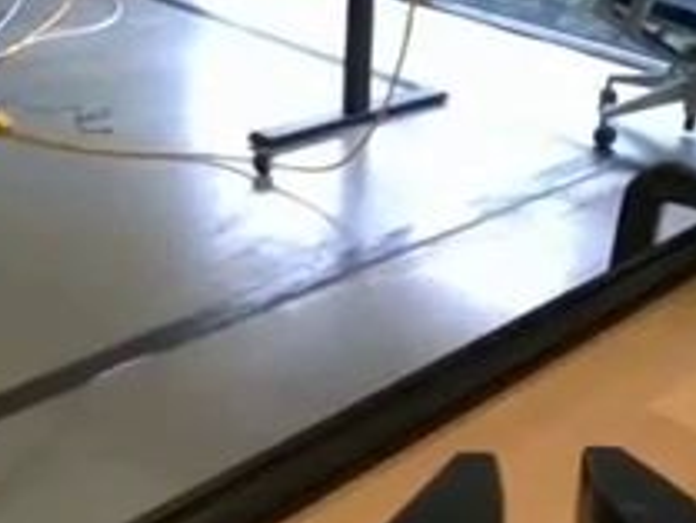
What distance separates the surface at (158,184) from the surface at (108,458) (feet)?
=> 4
At what distance from the camera does the surface at (108,458) appear (feet)?
=> 6
depth from camera for the surface at (94,484)
Measure in feet.
=> 6
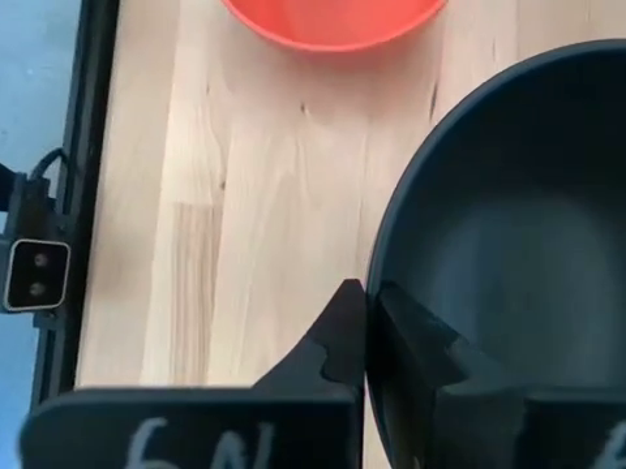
At what distance from the camera does the surface at (361,65) appear (feet)?
=> 1
depth from camera for the surface at (161,47)
Measure in feet.
=> 1
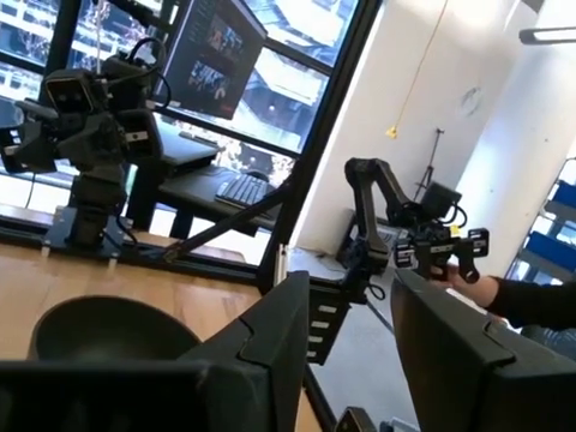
At what distance from the camera does the surface at (221,30) appear (feet)?
=> 4
depth from camera for the surface at (435,49)
Measure in feet.
=> 11
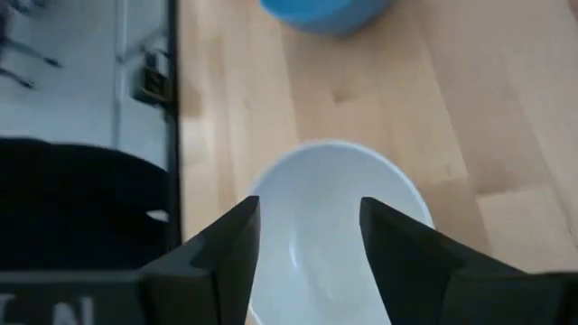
At what distance from the camera does the surface at (26,121) appear (feet)?
=> 7
depth from camera for the surface at (316,138)
Measure in feet.
=> 1
